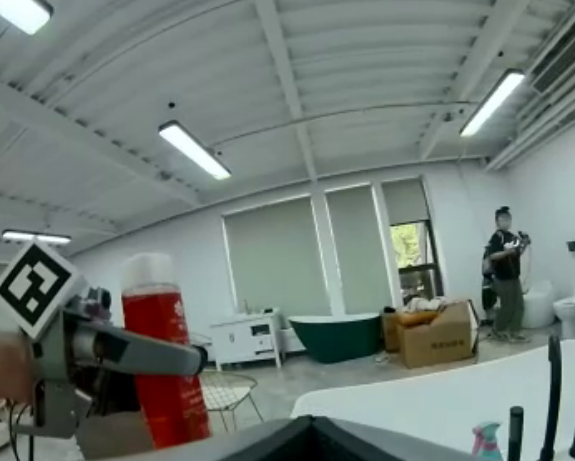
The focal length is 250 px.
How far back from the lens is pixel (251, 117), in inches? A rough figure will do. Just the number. 101
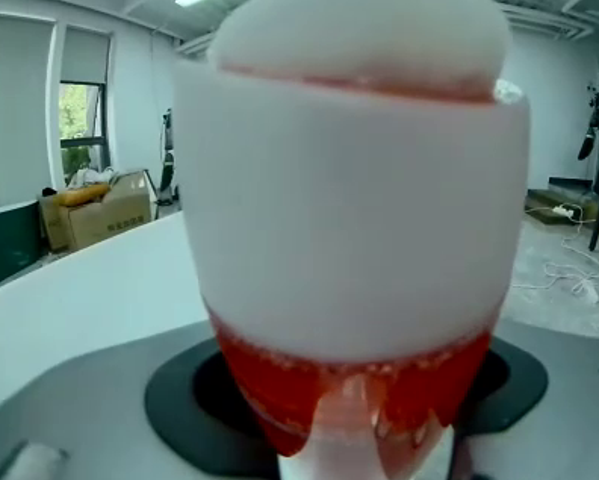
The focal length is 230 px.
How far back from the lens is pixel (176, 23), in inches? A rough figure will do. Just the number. 92
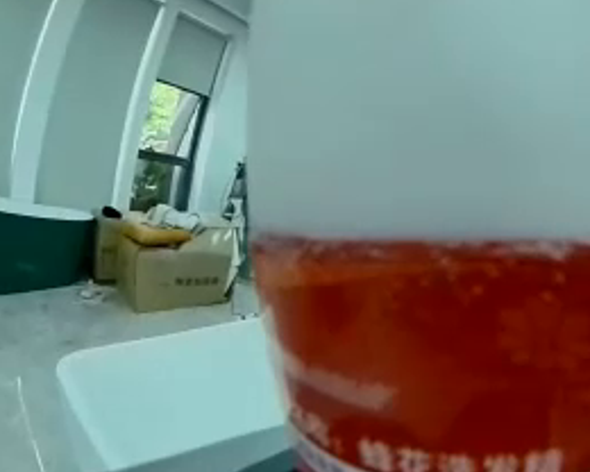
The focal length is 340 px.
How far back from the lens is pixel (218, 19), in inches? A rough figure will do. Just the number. 140
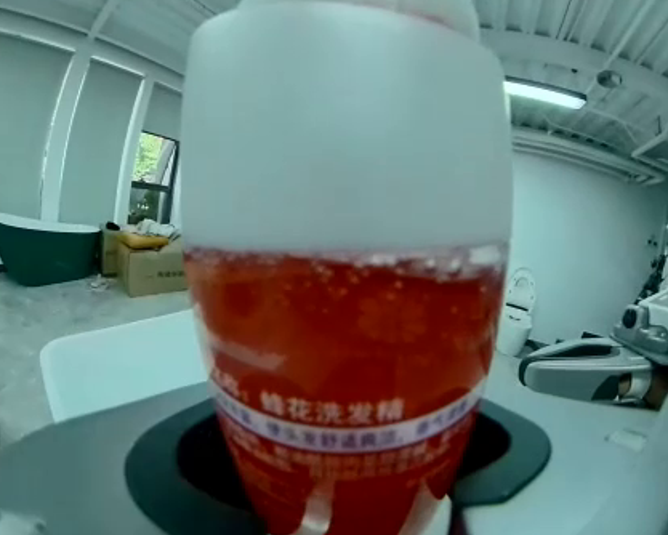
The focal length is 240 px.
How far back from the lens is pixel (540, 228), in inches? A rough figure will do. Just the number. 99
